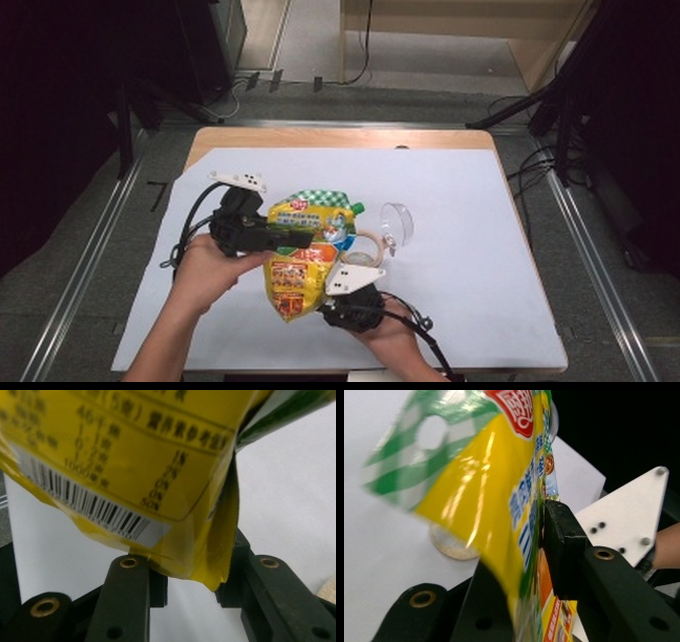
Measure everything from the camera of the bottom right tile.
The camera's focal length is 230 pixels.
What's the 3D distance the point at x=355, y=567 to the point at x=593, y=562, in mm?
248mm.
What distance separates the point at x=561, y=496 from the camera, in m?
0.435m.
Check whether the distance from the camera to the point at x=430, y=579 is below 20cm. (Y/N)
N.
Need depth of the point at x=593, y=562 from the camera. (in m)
0.069m.
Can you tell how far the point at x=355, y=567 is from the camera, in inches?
9.1in.
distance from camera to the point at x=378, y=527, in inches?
10.2in.
